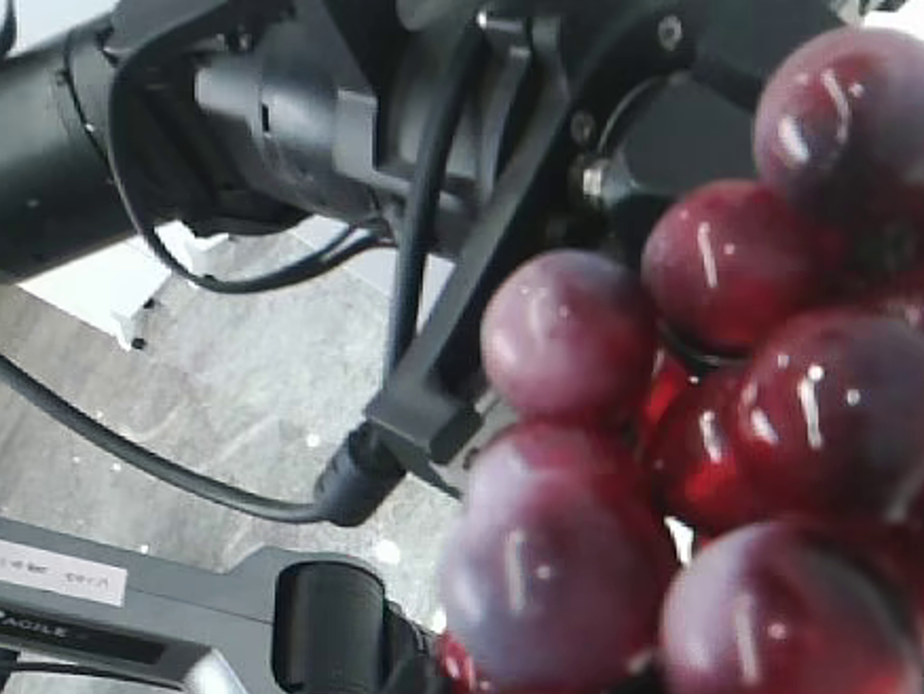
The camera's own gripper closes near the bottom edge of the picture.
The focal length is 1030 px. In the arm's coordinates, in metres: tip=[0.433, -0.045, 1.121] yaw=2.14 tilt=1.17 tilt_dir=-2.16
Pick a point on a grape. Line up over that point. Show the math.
Grape: pixel (800, 686)
Where the gripper would land: right of the picture
Gap right in the picture ≈ 0.042 m, after correcting for the viewing angle (in raw pixels, the point is left of the landing spot)
Gap up in the picture ≈ -0.015 m
Picture right, in the arm's axes = (cos(yaw), sin(yaw)) = (cos(2.14), sin(2.14)) = (-0.539, 0.842)
Picture up, in the arm's axes = (-sin(yaw), cos(yaw)) = (-0.842, -0.539)
Move = gap right × picture right + gap up × picture up = 0.042 × (-0.539, 0.842) + (-0.015) × (-0.842, -0.539) = (-0.010, 0.043) m
New position = tip + move = (0.433, -0.045) + (-0.010, 0.043) = (0.423, -0.002) m
Length of the move = √((-0.010)² + 0.043²) = 0.044 m
Lined up before the move (within 0.02 m)? 0.044 ≥ 0.02, so no
